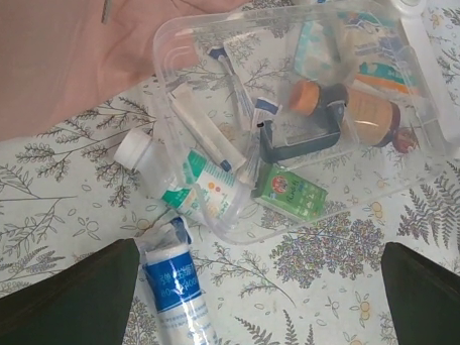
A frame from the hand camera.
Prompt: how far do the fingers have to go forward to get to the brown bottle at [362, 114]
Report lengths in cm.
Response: It's 21.8cm.

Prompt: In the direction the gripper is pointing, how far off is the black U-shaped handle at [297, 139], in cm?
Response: I'd say 19.0cm.

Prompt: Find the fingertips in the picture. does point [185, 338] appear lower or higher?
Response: Point [185, 338] is lower in the picture.

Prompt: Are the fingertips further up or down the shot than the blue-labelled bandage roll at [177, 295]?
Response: The fingertips are further up in the shot.

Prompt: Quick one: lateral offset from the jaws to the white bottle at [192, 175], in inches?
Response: Approximately 2.0in to the left.

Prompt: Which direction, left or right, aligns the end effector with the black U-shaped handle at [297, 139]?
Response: The black U-shaped handle at [297, 139]? right.

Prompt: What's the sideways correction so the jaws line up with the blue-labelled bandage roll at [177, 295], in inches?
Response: I'd say 2.4in to the left.

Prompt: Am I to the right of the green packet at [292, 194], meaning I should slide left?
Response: no

